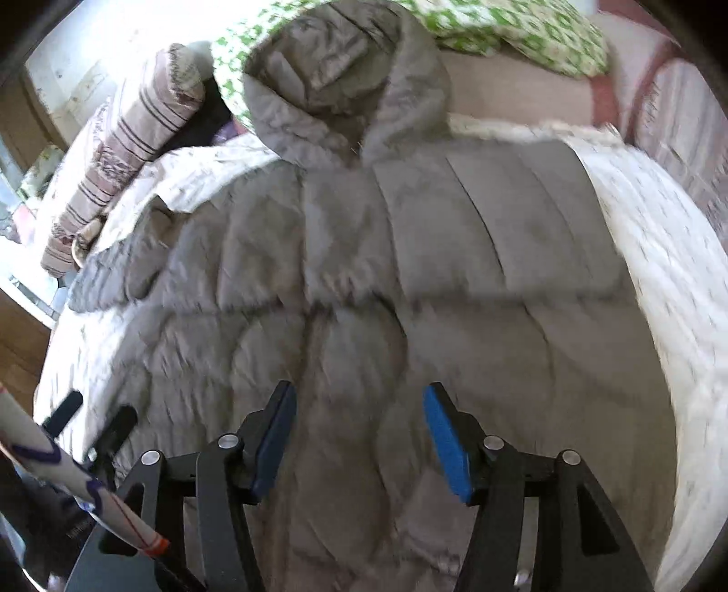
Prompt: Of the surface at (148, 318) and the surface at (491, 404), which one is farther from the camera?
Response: surface at (148, 318)

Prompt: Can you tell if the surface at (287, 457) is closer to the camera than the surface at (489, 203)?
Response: Yes.

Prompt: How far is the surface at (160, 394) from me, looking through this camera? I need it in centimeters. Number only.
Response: 19.1

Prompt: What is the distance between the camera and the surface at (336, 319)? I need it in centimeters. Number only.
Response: 20.1

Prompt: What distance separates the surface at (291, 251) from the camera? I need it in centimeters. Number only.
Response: 21.2

